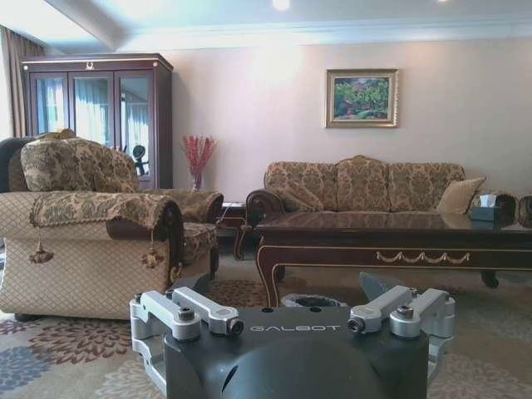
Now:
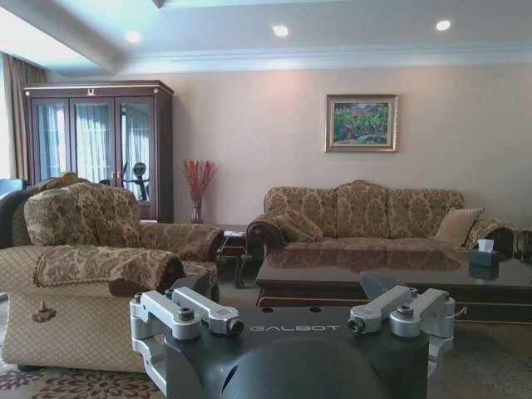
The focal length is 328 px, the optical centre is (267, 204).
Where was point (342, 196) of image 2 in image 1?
[342, 170]
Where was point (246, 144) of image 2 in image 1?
[246, 120]
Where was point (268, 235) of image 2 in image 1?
[268, 205]
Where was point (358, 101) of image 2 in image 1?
[358, 76]
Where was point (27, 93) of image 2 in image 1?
[25, 67]
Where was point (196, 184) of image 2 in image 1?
[196, 160]
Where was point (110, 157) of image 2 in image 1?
[109, 132]
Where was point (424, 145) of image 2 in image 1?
[425, 120]
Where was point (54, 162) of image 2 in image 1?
hidden
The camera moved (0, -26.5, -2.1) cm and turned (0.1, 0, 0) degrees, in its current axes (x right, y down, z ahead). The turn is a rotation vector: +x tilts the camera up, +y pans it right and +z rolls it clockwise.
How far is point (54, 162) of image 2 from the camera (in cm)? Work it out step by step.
Match in image 1: hidden, so can't triangulate
Estimated depth ≈ 360.1 cm
